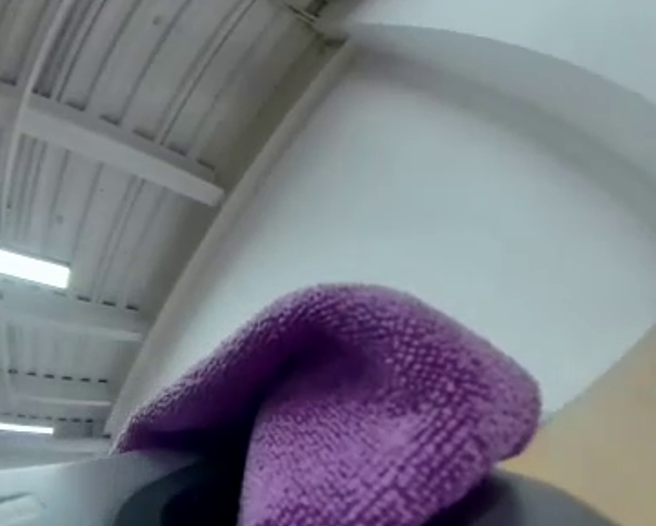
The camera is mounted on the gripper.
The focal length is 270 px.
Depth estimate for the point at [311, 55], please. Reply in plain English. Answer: The point at [311, 55] sits about 1.60 meters away.
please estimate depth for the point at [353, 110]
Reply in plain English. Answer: 1.35 meters, roughly.
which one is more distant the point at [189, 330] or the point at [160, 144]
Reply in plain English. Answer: The point at [189, 330] is more distant.
